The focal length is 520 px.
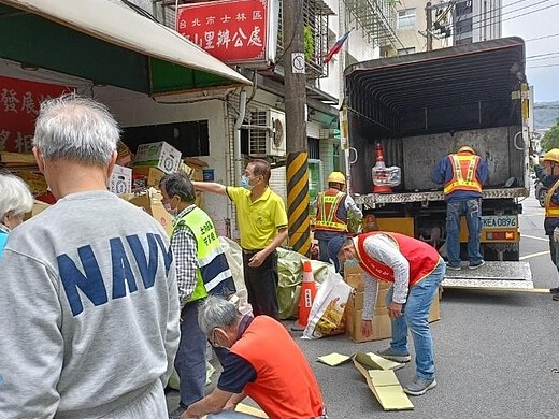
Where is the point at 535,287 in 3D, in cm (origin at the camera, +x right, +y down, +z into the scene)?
(338, 103, 699)

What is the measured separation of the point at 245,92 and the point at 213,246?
13.5 feet

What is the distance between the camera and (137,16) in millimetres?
4772

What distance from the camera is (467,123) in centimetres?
839

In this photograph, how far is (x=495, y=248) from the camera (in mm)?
6714

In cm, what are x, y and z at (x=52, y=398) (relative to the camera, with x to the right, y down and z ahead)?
(-54, 45, 121)

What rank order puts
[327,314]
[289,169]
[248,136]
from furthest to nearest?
[248,136] > [289,169] > [327,314]

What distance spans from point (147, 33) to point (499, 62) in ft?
15.6

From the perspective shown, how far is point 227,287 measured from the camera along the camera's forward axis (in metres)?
3.46

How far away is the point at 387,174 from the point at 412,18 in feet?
89.1

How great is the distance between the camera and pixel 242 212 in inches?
193

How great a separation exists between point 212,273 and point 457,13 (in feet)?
72.5

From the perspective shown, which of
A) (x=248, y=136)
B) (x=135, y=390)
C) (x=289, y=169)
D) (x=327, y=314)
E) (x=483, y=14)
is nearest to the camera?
(x=135, y=390)

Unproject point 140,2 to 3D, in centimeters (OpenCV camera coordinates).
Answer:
(-172, -256, 646)

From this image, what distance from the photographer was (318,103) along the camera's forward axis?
12.5 metres

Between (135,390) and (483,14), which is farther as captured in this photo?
(483,14)

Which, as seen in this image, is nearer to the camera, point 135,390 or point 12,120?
point 135,390

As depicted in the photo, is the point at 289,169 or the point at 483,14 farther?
the point at 483,14

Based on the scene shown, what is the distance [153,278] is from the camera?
1.48 meters

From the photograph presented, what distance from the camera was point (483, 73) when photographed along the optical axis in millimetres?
7327

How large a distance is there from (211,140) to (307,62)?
401 cm

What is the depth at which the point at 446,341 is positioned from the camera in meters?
4.97

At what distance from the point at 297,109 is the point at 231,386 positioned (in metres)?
4.45
